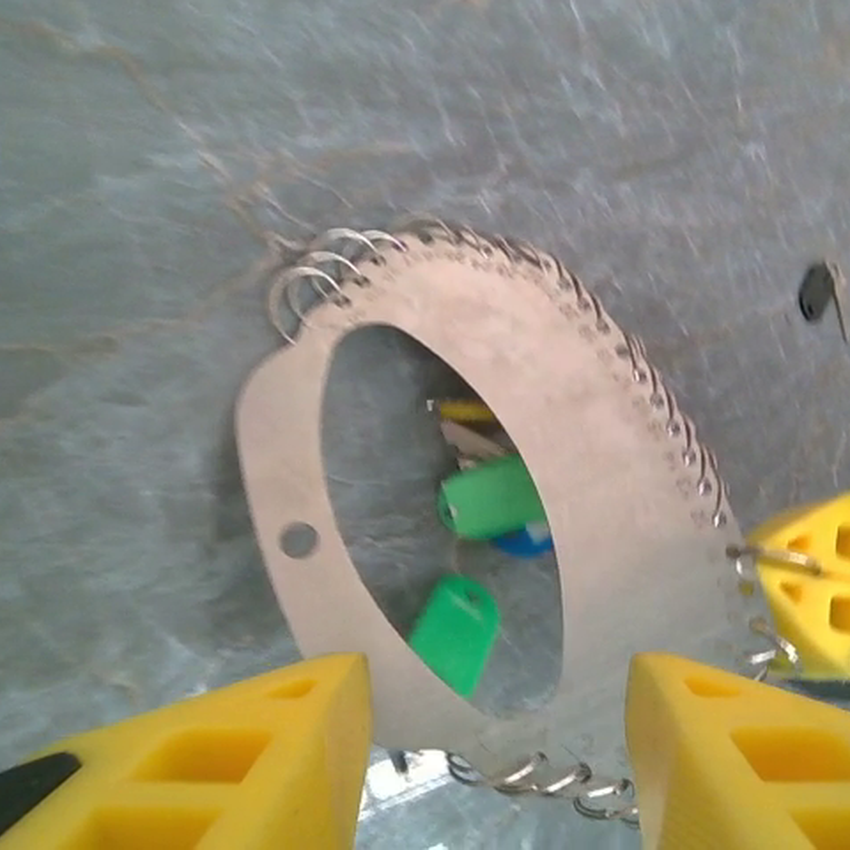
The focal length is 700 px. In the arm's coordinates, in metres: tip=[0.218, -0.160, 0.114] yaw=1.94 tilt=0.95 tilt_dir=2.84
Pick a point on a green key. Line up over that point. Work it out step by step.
Green key: at (487, 500)
Spot straight below the gripper: (219, 645)
Offset right in the image ≈ 0.072 m
Offset up in the image ≈ 0.040 m
Image right, in the arm's axes = (cos(yaw), sin(yaw)) = (cos(1.94), sin(1.94)) = (-0.361, 0.933)
Image up, in the arm's axes = (-sin(yaw), cos(yaw)) = (-0.933, -0.361)
Move = offset right × image right + offset up × image up = 0.072 × (-0.361, 0.933) + 0.040 × (-0.933, -0.361) = (-0.063, 0.053) m
Target = tip + move = (0.218, -0.160) + (-0.063, 0.053) = (0.155, -0.107) m
Distance to move = √((-0.063)² + 0.053²) = 0.082 m
Lined up already (within 0.02 m)? 0.082 ≥ 0.02, so no
